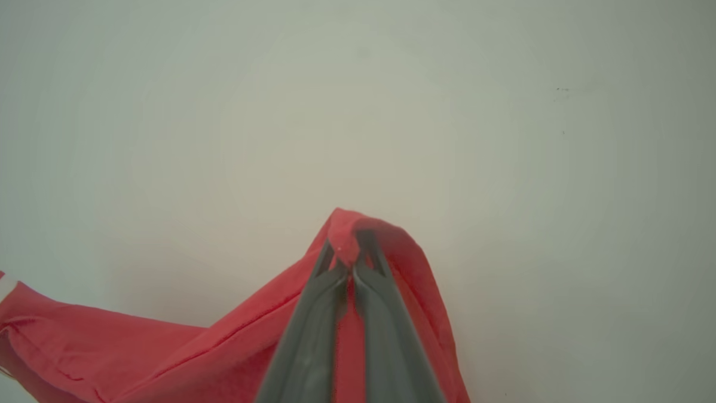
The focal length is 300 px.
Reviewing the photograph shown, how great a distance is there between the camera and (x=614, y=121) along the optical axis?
25.3 cm

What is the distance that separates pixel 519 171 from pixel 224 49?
36.4 centimetres

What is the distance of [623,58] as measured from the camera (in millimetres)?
244

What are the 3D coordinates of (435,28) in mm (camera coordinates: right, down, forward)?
(78, -171, 302)

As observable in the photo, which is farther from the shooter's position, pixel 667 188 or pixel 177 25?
pixel 177 25

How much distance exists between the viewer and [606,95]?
0.831 ft

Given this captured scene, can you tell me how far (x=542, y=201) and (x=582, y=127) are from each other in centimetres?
7.3

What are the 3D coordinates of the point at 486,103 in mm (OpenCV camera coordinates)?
(125, -95, 292)

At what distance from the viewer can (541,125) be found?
0.910 feet

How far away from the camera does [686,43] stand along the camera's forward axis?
21.6 cm

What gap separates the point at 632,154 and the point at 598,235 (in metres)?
0.076

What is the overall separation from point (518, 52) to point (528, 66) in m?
0.015

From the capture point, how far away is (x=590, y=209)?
268 millimetres

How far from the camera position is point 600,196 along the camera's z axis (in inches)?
10.37

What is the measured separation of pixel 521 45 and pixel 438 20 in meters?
0.083

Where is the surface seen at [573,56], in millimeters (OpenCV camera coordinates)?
(189, -127, 259)

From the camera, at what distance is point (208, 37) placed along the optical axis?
370mm

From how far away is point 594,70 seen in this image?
254mm

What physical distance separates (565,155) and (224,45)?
1.295 ft
